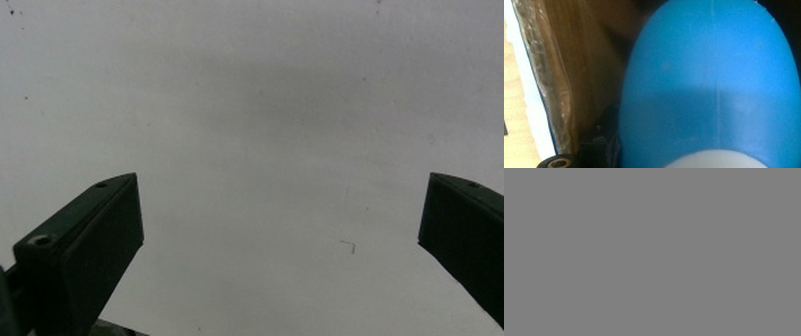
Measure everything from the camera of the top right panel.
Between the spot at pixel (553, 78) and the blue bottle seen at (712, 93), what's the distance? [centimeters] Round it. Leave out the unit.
5

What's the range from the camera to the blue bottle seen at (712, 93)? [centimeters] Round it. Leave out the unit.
7

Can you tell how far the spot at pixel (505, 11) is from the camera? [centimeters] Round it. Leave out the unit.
25

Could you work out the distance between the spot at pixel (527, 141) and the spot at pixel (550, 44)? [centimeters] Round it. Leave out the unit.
26

